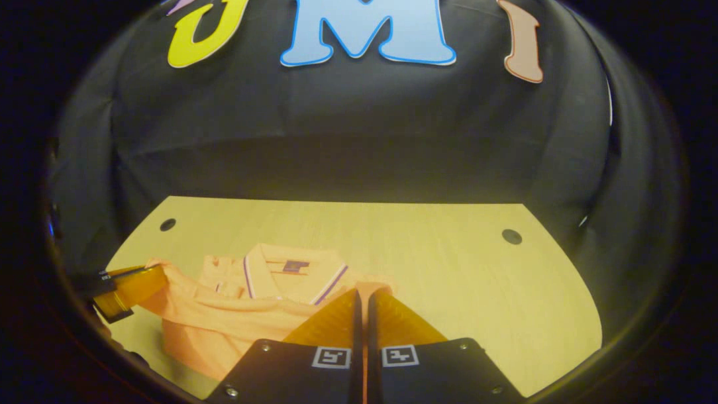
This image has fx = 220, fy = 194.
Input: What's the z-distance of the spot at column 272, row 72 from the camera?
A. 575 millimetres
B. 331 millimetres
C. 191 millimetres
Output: B. 331 millimetres
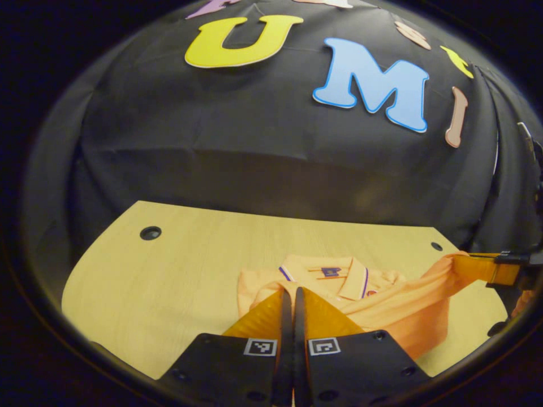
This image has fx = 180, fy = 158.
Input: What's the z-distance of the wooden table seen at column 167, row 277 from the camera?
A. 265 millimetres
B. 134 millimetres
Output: A. 265 millimetres
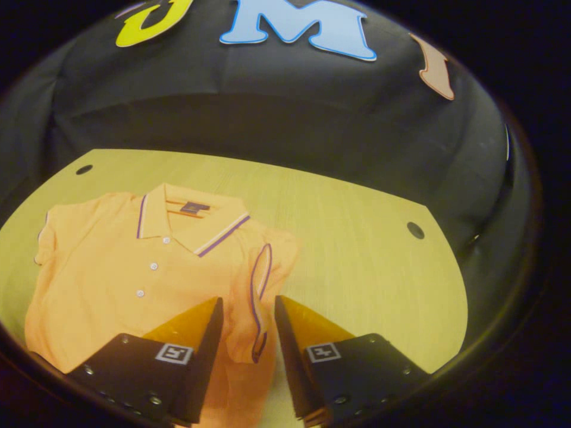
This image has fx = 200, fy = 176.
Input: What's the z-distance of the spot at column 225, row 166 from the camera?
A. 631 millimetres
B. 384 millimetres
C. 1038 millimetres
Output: B. 384 millimetres
